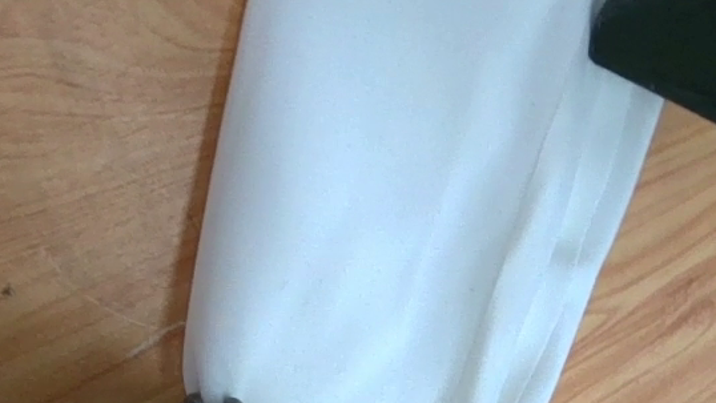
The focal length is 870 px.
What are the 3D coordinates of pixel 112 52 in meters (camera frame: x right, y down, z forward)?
(-0.037, -0.022, 0.129)

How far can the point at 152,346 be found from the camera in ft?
0.463

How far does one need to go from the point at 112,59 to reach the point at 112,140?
0.012 meters

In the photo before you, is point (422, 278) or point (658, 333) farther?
point (658, 333)

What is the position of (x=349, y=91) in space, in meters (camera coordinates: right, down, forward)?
(-0.002, -0.018, 0.152)

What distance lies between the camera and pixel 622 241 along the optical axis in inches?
7.80

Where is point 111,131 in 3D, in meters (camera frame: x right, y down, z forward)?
(-0.038, -0.011, 0.131)

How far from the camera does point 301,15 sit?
5.68 inches

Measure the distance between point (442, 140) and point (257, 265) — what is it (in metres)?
0.042

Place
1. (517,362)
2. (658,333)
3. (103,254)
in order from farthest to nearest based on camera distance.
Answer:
(658,333) → (517,362) → (103,254)

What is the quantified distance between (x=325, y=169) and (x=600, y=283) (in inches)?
3.04

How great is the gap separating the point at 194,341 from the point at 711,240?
12.9 centimetres

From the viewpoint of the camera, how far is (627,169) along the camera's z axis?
0.620ft

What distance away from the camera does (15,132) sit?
12.3 cm

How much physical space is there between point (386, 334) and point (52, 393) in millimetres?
63

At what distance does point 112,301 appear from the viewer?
0.445 ft

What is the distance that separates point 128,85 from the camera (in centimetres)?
13.2

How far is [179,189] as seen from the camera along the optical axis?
13.9cm

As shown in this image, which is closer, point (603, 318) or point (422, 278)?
point (422, 278)

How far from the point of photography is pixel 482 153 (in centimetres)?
16.9

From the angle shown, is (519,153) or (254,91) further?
(519,153)

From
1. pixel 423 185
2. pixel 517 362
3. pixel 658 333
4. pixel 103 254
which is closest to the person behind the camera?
pixel 103 254

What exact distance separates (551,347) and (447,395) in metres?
0.026
